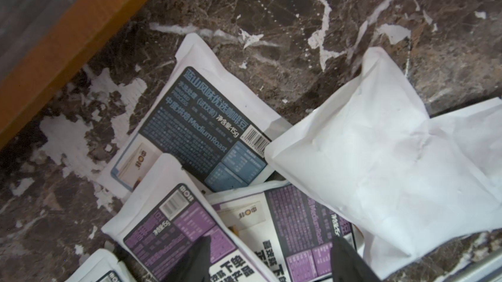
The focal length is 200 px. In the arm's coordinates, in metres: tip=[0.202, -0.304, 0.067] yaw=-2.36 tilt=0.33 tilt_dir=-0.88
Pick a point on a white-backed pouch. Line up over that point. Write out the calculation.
White-backed pouch: at (392, 158)
Spot straight below the gripper: (268, 202)
Error right in the image ≈ 0.078 m
Error up in the image ≈ 0.032 m
Image right, in the arm's axes = (cos(yaw), sin(yaw)) = (cos(-2.36), sin(-2.36)) = (-0.710, -0.704)
Image up, in the arm's axes = (-sin(yaw), cos(yaw)) = (0.704, -0.710)
Move = error right × image right + error up × image up = 0.078 × (-0.710, -0.704) + 0.032 × (0.704, -0.710) = (-0.033, -0.078) m
New position = tip + move = (0.202, -0.304) + (-0.033, -0.078) = (0.169, -0.382) m
Length of the move = √((-0.033)² + (-0.078)²) = 0.085 m
Lined up to begin with (within 0.02 m)? 0.085 ≥ 0.02, so no
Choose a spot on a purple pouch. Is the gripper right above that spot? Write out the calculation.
Purple pouch: at (177, 235)
Spot straight below the gripper: (268, 202)
Error right in the image ≈ -0.064 m
Error up in the image ≈ -0.020 m
Image right, in the arm's axes = (cos(yaw), sin(yaw)) = (cos(-2.36), sin(-2.36)) = (-0.710, -0.704)
Image up, in the arm's axes = (-sin(yaw), cos(yaw)) = (0.704, -0.710)
Move = error right × image right + error up × image up = -0.064 × (-0.710, -0.704) + (-0.020) × (0.704, -0.710) = (0.031, 0.059) m
New position = tip + move = (0.202, -0.304) + (0.031, 0.059) = (0.233, -0.245) m
Length of the move = √(0.031² + 0.059²) = 0.067 m
Lined up (within 0.02 m)? 0.067 ≥ 0.02, so no
